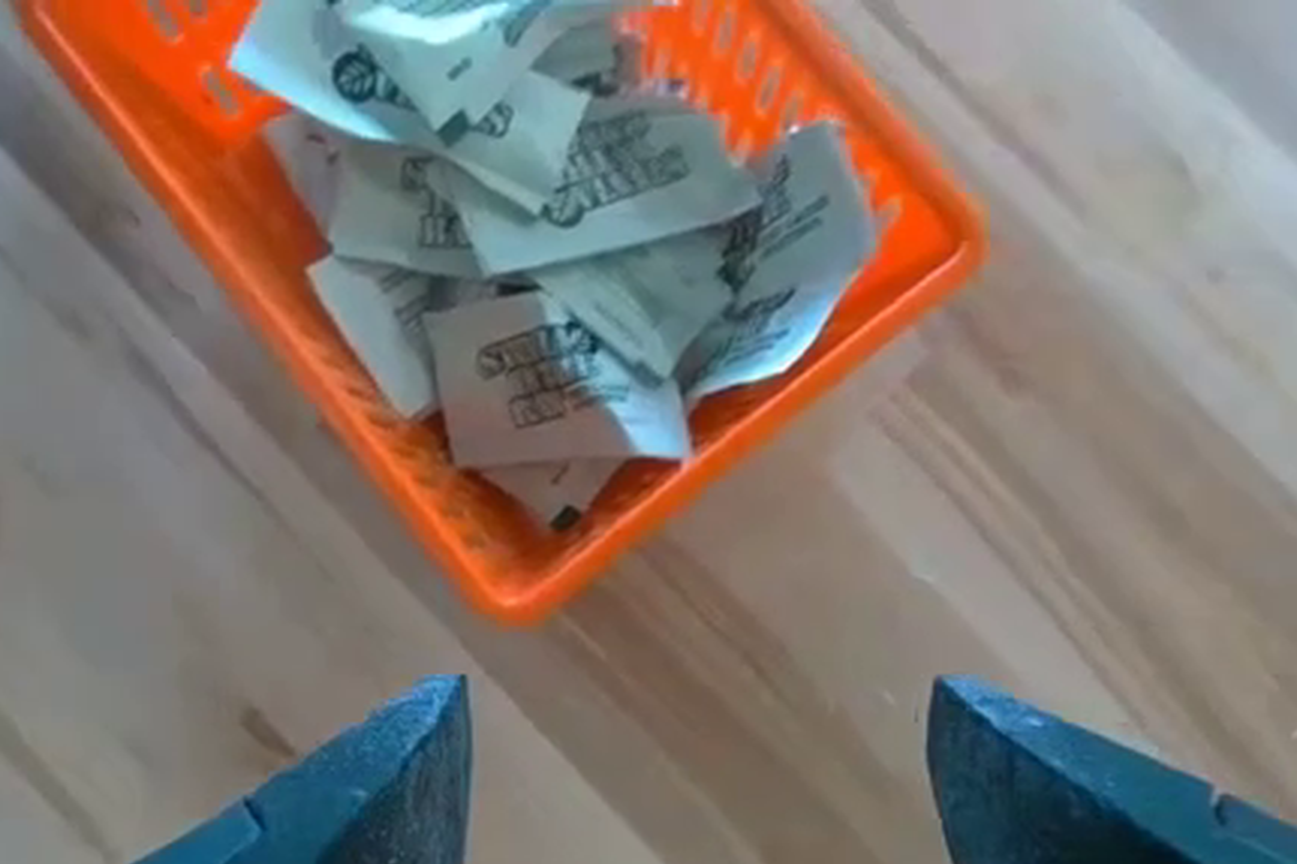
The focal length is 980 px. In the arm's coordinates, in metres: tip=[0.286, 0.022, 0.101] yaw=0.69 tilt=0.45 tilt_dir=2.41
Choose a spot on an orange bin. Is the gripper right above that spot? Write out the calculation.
Orange bin: at (139, 49)
Where the gripper would land: (700, 669)
Error right in the image ≈ -0.113 m
Error up in the image ≈ 0.126 m
Image right, in the arm's axes = (cos(yaw), sin(yaw)) = (cos(0.69), sin(0.69)) = (0.771, 0.637)
Image up, in the arm's axes = (-sin(yaw), cos(yaw)) = (-0.637, 0.771)
Move = error right × image right + error up × image up = -0.113 × (0.771, 0.637) + 0.126 × (-0.637, 0.771) = (-0.167, 0.025) m
Target = tip + move = (0.286, 0.022) + (-0.167, 0.025) = (0.119, 0.047) m
Distance to move = √((-0.167)² + 0.025²) = 0.169 m
Lined up (within 0.02 m)? 0.169 ≥ 0.02, so no
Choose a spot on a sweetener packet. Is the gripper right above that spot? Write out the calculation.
Sweetener packet: at (654, 185)
Where the gripper would land: (700, 669)
Error right in the image ≈ -0.009 m
Error up in the image ≈ 0.099 m
Image right, in the arm's axes = (cos(yaw), sin(yaw)) = (cos(0.69), sin(0.69)) = (0.771, 0.637)
Image up, in the arm's axes = (-sin(yaw), cos(yaw)) = (-0.637, 0.771)
Move = error right × image right + error up × image up = -0.009 × (0.771, 0.637) + 0.099 × (-0.637, 0.771) = (-0.070, 0.071) m
Target = tip + move = (0.286, 0.022) + (-0.070, 0.071) = (0.216, 0.093) m
Distance to move = √((-0.070)² + 0.071²) = 0.100 m
Lined up (within 0.02 m)? 0.100 ≥ 0.02, so no
